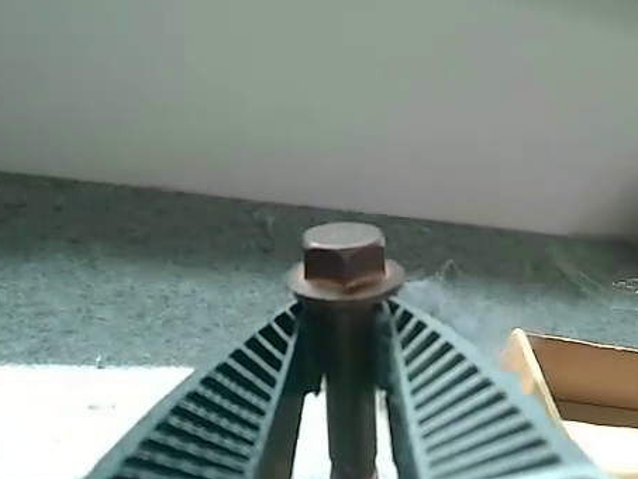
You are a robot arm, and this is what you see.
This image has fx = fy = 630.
The range from the camera to the point at (335, 59) is 47.2 centimeters.
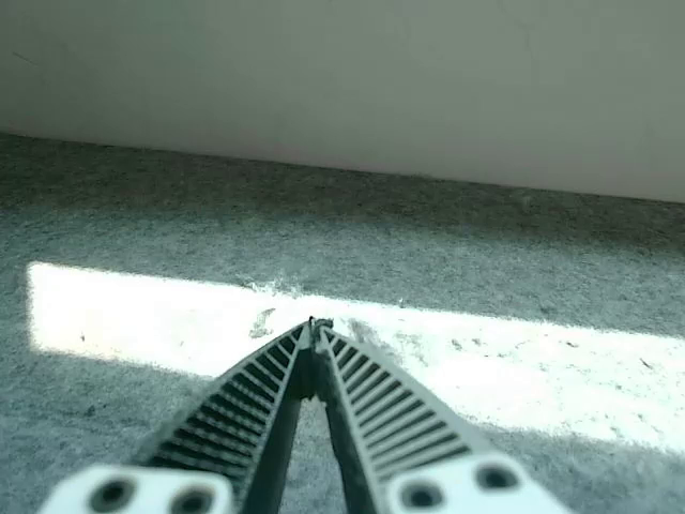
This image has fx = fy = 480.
The range from the camera to the point at (97, 275) is 32.1 centimeters.
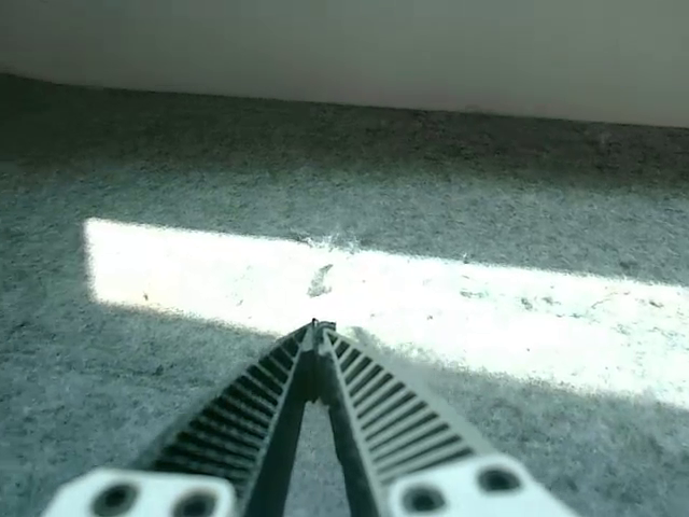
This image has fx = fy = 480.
The range from the camera to the point at (462, 406) is 22.9 centimeters.
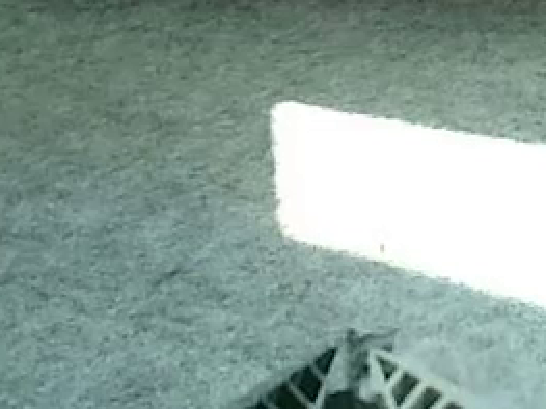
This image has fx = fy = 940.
The range from the camera to the point at (125, 113) is 37.6 centimeters.
